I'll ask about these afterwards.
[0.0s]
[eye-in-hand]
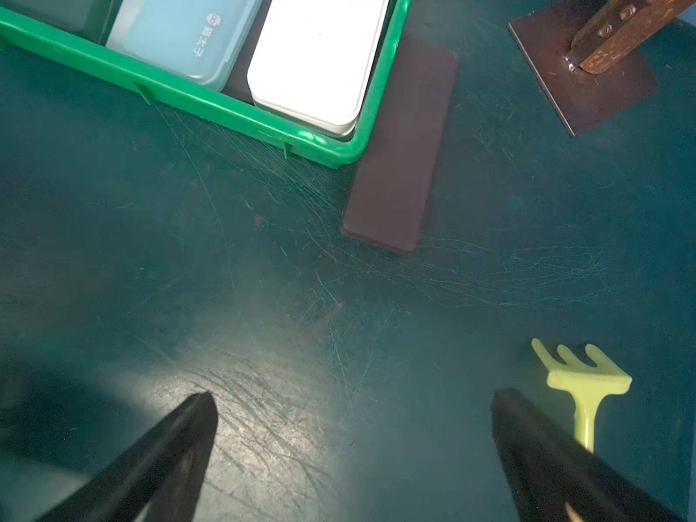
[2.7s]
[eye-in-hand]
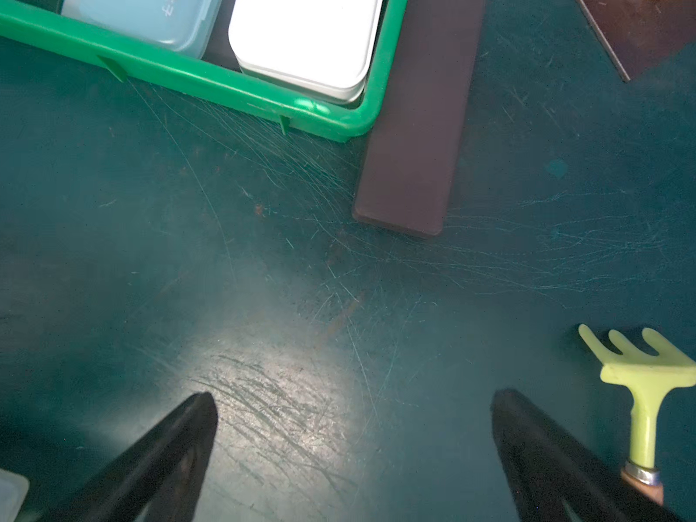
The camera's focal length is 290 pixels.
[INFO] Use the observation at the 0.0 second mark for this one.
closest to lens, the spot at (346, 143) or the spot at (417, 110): the spot at (346, 143)
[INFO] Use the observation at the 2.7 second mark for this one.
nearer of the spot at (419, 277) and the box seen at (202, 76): the box seen at (202, 76)
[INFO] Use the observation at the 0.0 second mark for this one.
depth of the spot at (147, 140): 10.2 inches
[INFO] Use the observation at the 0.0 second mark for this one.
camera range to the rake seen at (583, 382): 10.0 inches
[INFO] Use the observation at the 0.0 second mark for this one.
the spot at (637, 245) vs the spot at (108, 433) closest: the spot at (108, 433)
